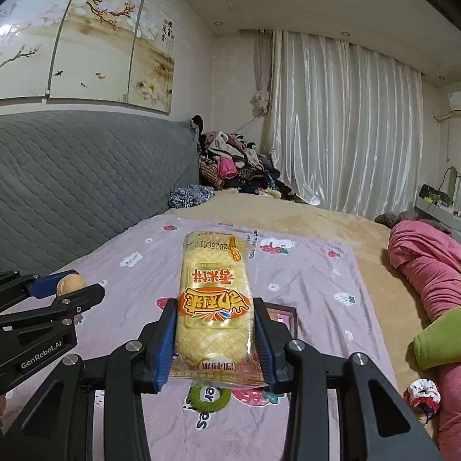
check: width of the yellow snack packet at 215,317 < 9 cm? Answer yes or no.
yes
Quick one: depth of the grey padded headboard at 69,179 (centimeters)? No need to be exact. Leave out the unit.
67
